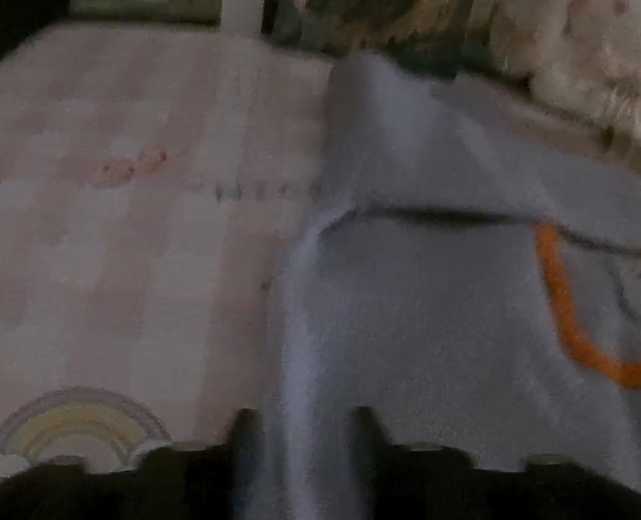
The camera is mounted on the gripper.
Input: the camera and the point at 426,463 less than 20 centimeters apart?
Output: yes
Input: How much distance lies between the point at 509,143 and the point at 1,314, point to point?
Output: 34.6 centimeters
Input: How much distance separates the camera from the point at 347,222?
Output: 28.4 centimeters
